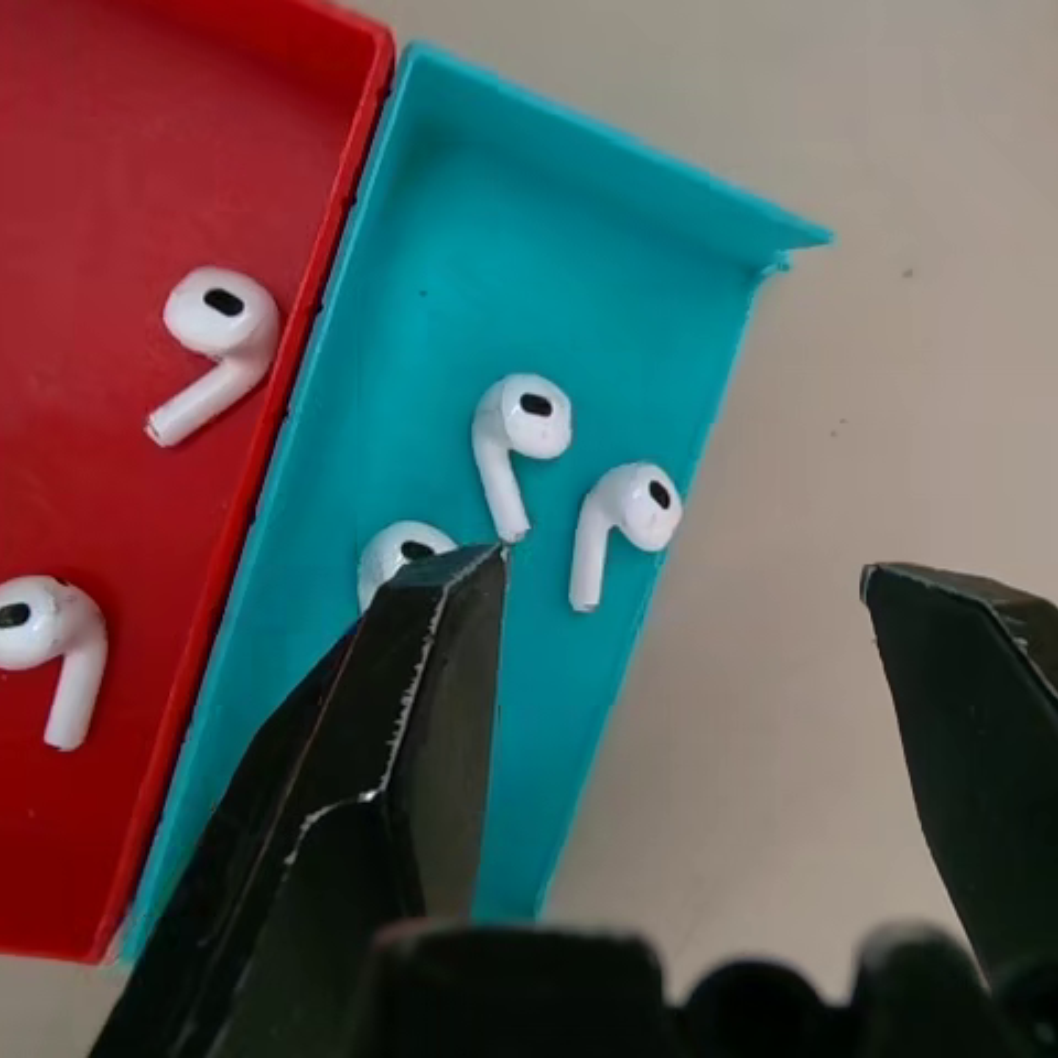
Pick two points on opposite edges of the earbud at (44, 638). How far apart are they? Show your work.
Real size ≈ 2.4 cm
Edge pixels: (3, 584), (94, 703)
Apparent size = √((94 − 3)² + (703 − 584)²) = 150 px
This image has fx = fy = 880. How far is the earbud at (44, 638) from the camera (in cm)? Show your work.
Depth = focal length × real size / apparent size = 880 × 2.4 / 150 = 14.1 cm
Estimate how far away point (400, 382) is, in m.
0.158
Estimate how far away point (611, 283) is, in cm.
16.6
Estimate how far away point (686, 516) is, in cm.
17.7
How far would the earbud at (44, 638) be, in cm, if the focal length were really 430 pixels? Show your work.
Depth = focal length × real size / apparent size = 430 × 2.4 / 150 = 6.9 cm
